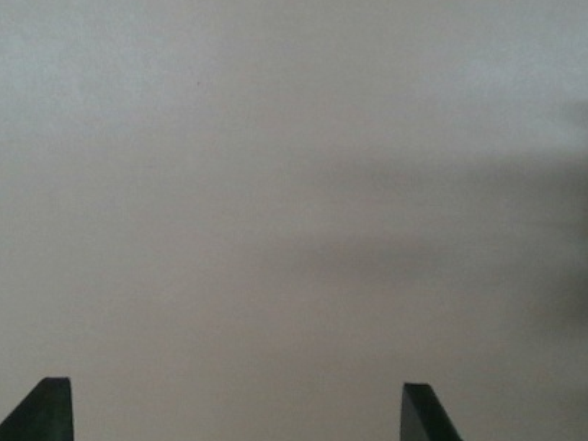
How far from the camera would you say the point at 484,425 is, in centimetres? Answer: 67.6
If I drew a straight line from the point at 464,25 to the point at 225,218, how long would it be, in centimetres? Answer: 32.8
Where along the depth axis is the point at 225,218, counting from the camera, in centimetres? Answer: 60.5
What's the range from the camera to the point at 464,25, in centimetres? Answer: 59.1
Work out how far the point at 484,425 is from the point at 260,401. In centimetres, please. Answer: 26.9
